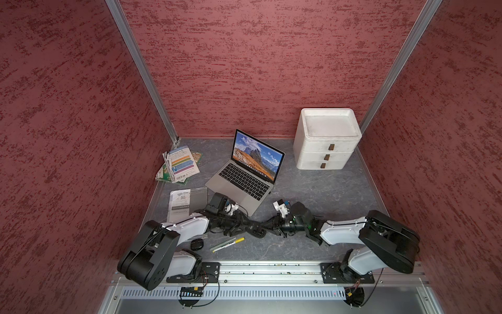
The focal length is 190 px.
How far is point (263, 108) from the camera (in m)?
1.098
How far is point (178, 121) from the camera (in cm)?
116.4
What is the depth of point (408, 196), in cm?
84.4
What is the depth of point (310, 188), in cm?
100.7
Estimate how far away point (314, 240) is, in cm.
65.6
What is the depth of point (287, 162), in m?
1.117
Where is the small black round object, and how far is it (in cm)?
(199, 242), 81.1 cm
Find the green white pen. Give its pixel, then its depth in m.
(228, 241), 0.819 m
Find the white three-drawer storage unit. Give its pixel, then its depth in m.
(324, 139), 0.896 m
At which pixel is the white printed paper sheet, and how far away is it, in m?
(179, 208), 0.916 m
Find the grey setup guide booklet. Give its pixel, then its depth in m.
(198, 197), 0.956 m
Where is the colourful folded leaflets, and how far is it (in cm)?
(180, 164), 108.2 cm
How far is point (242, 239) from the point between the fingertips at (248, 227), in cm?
5.6
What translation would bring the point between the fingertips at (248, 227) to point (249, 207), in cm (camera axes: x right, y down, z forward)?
0.1, -6.7, 8.5
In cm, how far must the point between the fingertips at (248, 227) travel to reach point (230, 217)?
11.4
